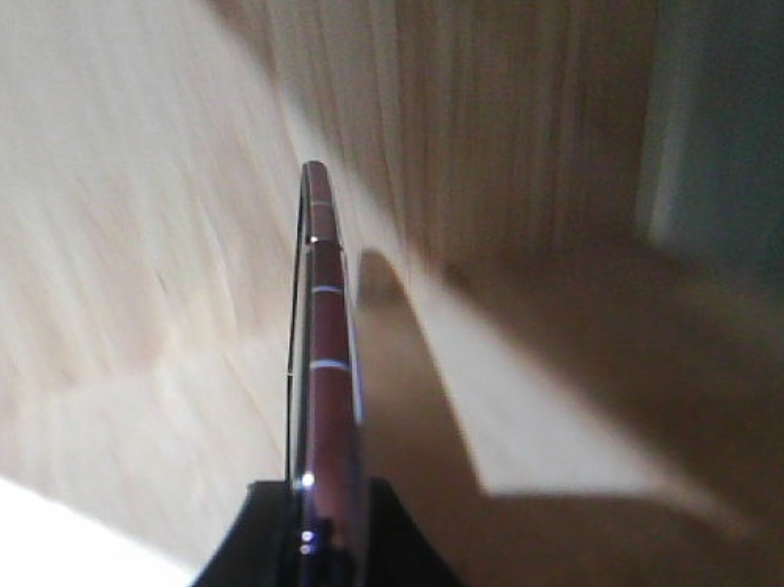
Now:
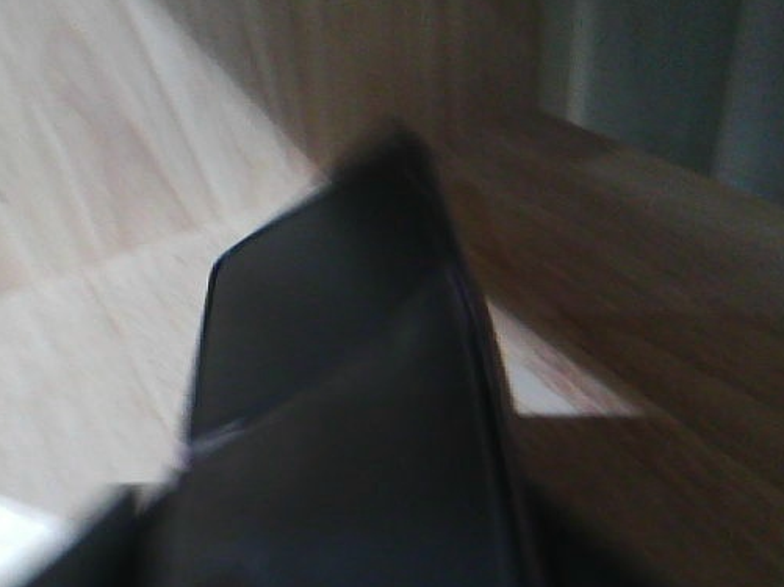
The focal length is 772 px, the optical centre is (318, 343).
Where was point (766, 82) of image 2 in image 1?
out of view
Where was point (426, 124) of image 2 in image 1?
[532, 230]
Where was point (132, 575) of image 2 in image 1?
on the gripper
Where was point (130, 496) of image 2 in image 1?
hidden
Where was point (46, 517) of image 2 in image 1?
hidden
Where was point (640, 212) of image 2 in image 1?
[736, 327]
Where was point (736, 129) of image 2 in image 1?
out of view
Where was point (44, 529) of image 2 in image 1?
out of view
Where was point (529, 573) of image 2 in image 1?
on the gripper
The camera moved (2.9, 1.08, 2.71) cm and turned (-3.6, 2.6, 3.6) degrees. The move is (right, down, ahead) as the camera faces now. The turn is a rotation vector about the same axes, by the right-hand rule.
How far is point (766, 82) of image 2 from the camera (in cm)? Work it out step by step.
In image 1: out of view, so can't triangulate
Depth ≈ 31.6 cm
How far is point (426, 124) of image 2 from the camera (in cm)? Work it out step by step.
In image 1: (532, 230)
Lens distortion: small
With the camera's turn undone = (532, 230) rotated by (3.6, -2.6, -3.6) degrees = (488, 169)
Parallax in x = 488 - 426 = 62 px
Pixels from centre = 488 - 318 = 170 px
Depth = (focal length × move right - pixels from centre × move ahead) / parallax = (772 × 2.9 - 170 × 2.71) / 62 = (2238.8 - 460.7) / 62 = 1778.1 / 62 = 28.7 cm
